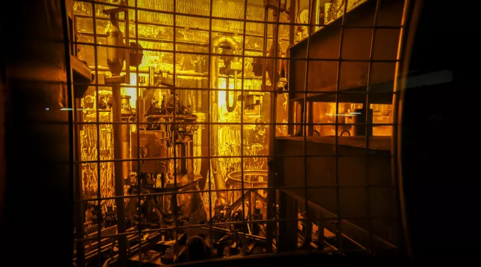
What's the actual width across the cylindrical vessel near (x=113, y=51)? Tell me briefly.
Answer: About 15 centimeters across.
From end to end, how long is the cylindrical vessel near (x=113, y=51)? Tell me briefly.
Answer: It's 46 centimeters long.
